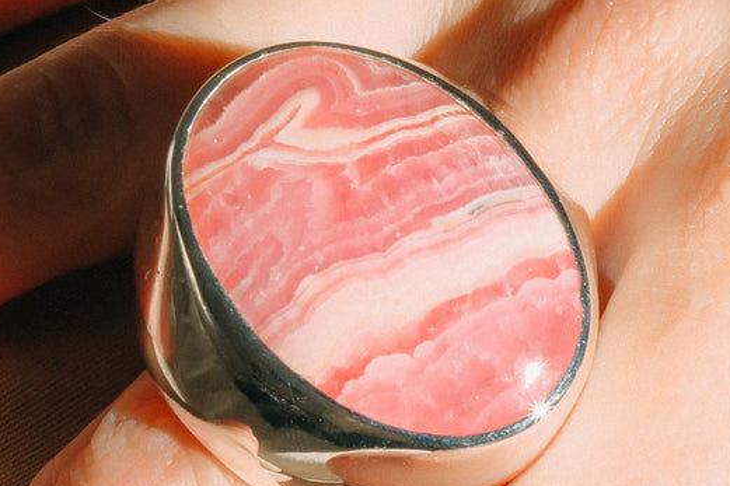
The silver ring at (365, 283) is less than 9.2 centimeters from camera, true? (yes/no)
no
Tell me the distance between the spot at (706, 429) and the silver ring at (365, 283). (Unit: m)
0.027 meters
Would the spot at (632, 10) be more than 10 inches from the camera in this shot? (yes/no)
no
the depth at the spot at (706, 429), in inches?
5.6 inches
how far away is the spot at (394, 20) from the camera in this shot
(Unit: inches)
6.6 inches
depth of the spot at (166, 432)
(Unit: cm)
14.0 centimeters
